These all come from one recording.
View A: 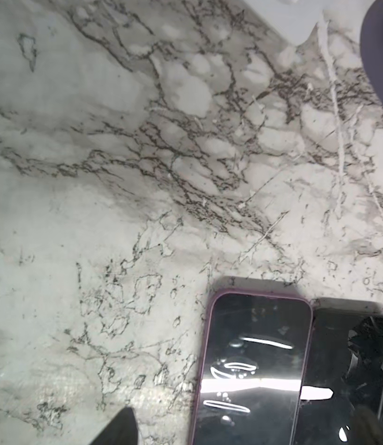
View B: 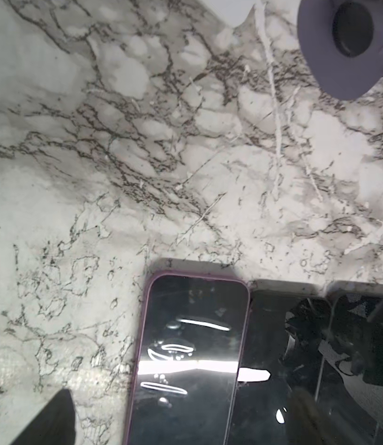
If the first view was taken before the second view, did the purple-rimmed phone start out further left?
no

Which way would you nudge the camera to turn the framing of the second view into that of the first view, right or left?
left

